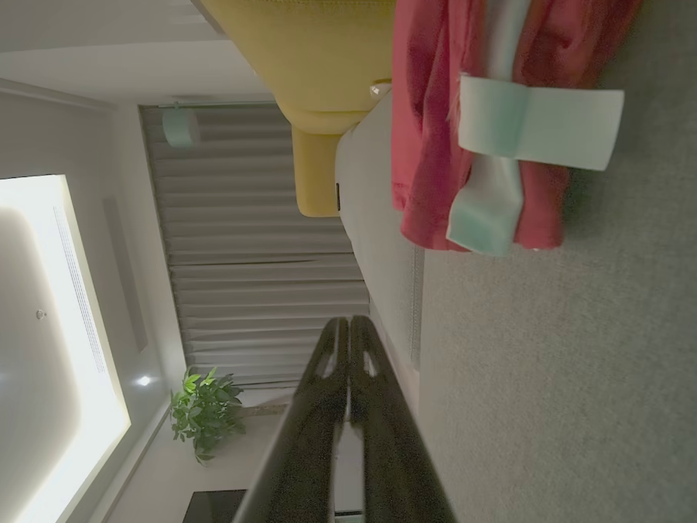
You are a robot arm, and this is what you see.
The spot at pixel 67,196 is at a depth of 9.3 feet.
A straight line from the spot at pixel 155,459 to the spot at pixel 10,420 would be 4.4 feet long.
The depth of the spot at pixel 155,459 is 10.7 feet.
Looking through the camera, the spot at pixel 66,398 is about 9.1 feet away.
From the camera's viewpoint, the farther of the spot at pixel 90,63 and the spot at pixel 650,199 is the spot at pixel 90,63.
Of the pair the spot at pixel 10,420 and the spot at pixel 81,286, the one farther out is the spot at pixel 81,286.
